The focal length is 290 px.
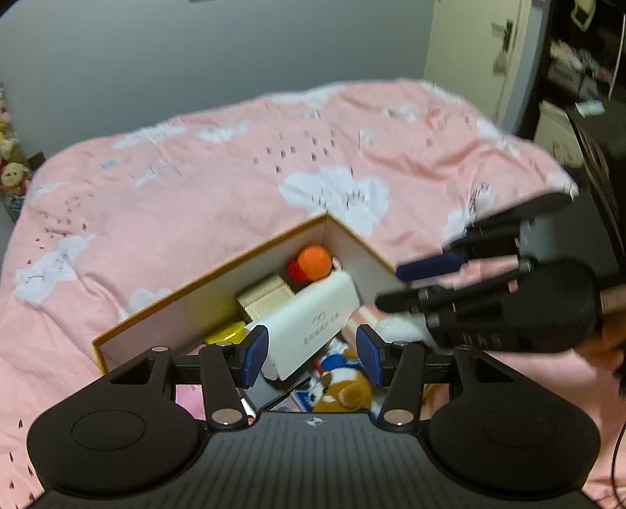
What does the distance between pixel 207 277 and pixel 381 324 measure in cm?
17.8

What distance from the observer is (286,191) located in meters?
0.47

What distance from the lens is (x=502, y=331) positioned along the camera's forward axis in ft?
0.33

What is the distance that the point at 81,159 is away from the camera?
0.62 metres

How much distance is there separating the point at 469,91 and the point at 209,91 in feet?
6.12

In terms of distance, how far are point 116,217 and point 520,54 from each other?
226.3cm

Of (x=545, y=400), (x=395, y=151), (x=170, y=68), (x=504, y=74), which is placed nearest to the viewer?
(x=545, y=400)

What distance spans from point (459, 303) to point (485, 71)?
2290mm

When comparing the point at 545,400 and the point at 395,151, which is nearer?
the point at 545,400

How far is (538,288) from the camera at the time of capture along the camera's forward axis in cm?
9.7

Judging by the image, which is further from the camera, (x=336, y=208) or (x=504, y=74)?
(x=504, y=74)

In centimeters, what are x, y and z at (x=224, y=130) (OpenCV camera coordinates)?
(-22.8, -34.3, 68.2)

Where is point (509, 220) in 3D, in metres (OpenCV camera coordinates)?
(0.126, -0.027, 0.154)

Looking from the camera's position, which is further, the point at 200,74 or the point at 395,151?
the point at 200,74

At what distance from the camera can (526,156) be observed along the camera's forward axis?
0.59 metres

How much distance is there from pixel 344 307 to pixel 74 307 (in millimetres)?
360

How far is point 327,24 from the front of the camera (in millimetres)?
1395

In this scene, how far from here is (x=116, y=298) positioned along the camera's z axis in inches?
12.35

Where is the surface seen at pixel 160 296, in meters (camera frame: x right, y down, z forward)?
(-0.191, 0.043, 0.330)

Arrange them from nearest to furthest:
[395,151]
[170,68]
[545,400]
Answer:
[545,400] < [395,151] < [170,68]

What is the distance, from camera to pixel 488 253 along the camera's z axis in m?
0.17

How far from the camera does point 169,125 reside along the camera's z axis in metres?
0.81

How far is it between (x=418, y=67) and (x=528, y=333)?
8.543ft
